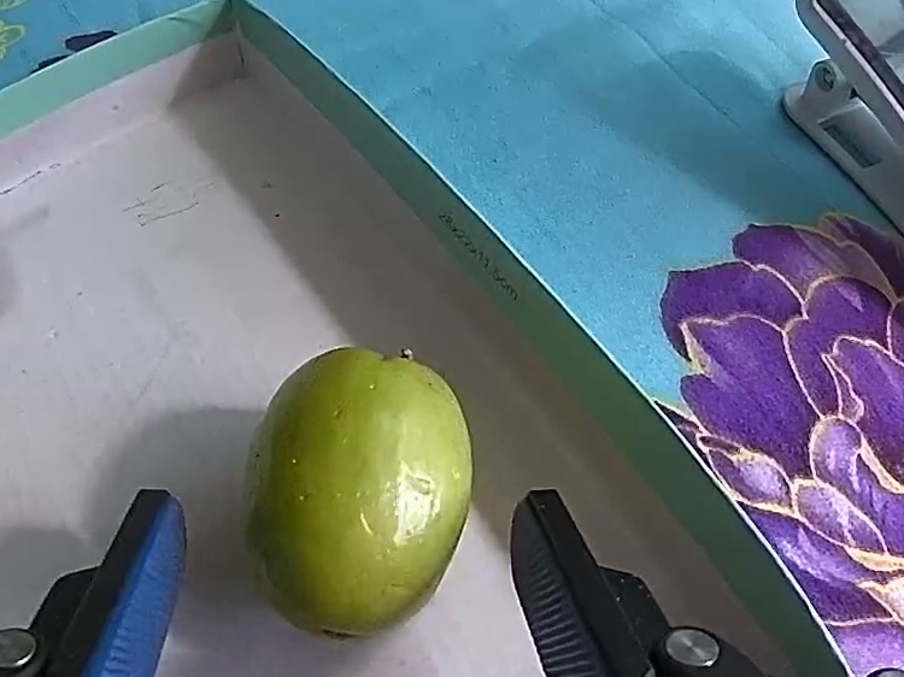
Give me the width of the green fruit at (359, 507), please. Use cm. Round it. Close to 4 centimeters.
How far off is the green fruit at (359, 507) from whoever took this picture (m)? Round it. Approximately 0.11 meters.
